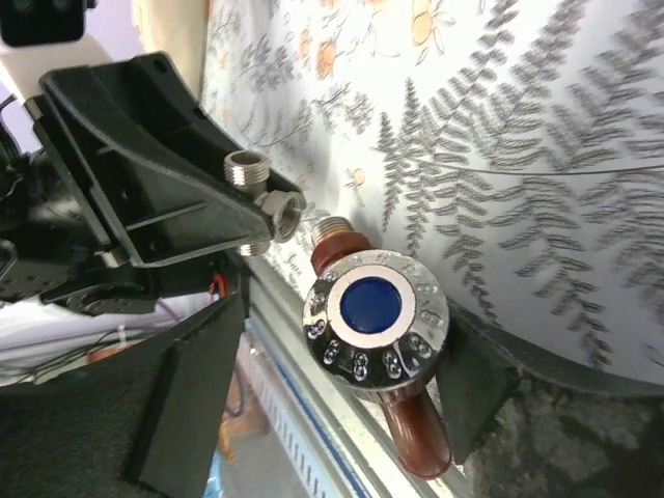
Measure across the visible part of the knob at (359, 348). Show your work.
Actual size ≈ 3.8 cm
Edge pixels: (308, 349), (443, 347)
Size in the image = sqrt((443 - 308)^2 + (349 - 347)^2) = 135 px
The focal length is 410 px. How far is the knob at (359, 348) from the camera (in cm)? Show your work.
Depth = focal length * actual size / size in the image = 410 * 3.8 / 135 = 11.5 cm
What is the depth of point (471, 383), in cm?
10.5
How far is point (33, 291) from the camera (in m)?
0.31
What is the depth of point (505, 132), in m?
0.12
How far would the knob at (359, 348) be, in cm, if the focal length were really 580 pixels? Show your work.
Depth = focal length * actual size / size in the image = 580 * 3.8 / 135 = 16.3 cm
